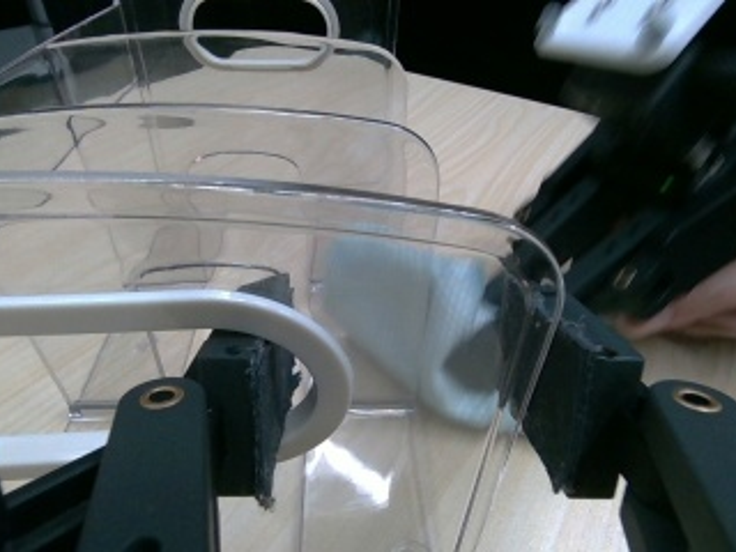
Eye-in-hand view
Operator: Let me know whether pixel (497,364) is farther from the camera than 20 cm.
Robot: No
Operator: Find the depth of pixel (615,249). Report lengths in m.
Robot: 0.174 m
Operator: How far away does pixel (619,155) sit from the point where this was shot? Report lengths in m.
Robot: 0.188 m
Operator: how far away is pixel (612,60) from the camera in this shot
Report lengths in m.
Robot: 0.152 m
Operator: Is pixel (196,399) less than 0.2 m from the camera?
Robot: Yes
